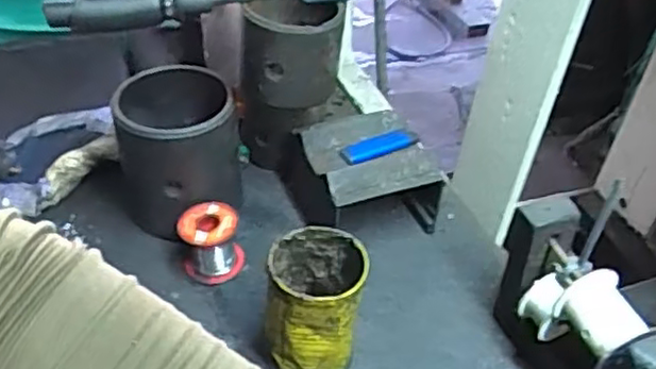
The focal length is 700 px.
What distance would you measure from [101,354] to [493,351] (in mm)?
461

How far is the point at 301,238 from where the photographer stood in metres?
0.566

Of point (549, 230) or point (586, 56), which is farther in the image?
point (586, 56)

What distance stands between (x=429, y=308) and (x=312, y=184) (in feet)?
0.626

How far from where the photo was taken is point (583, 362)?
549mm

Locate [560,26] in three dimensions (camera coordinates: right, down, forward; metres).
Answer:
(0.255, -0.174, 0.762)

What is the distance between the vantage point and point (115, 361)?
0.227 m

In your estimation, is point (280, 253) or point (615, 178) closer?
point (280, 253)

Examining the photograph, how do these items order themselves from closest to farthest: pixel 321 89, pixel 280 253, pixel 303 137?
pixel 280 253
pixel 321 89
pixel 303 137

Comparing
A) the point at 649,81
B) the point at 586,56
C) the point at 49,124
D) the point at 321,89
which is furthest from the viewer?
the point at 586,56

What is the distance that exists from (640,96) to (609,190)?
0.517 ft

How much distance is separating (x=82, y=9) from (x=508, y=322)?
435 mm

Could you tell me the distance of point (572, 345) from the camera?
0.557 m

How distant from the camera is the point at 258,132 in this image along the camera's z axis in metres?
0.747

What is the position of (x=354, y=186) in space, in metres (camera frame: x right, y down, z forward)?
(0.025, 0.002, 0.649)

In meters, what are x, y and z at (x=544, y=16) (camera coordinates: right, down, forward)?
(0.245, -0.190, 0.787)

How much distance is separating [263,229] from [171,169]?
4.63 inches

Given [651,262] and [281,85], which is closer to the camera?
[281,85]

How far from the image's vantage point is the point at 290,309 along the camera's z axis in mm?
516

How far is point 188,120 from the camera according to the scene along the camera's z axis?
62.8 centimetres

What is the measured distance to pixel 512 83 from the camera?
0.855 m

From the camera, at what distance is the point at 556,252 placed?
1.846ft

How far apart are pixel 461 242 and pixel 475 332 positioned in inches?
4.56
